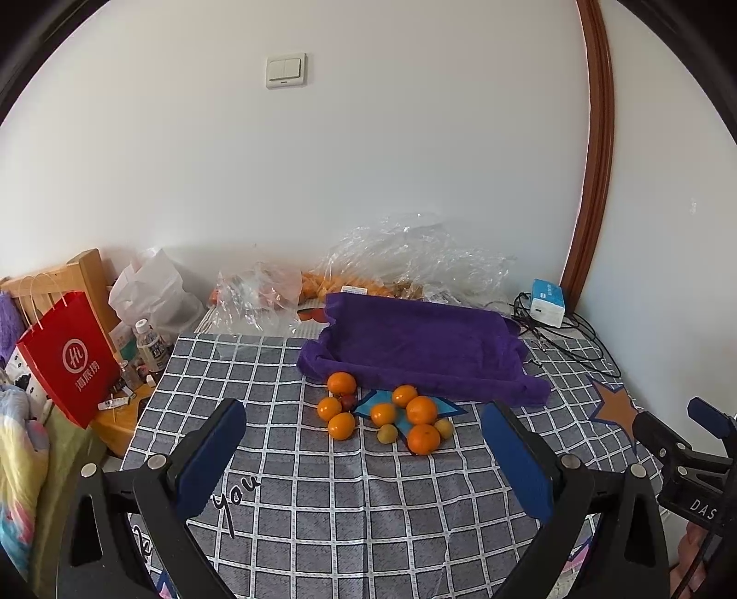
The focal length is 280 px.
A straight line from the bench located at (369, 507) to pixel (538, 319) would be 22.2 inches long.
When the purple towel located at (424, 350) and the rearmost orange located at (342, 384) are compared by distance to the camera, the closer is the rearmost orange.
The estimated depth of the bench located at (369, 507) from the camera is 10.3 inches.
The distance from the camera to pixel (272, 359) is 17.7 inches.
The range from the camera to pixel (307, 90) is 17.6 inches.
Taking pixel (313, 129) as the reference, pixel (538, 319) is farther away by 3.5 inches.
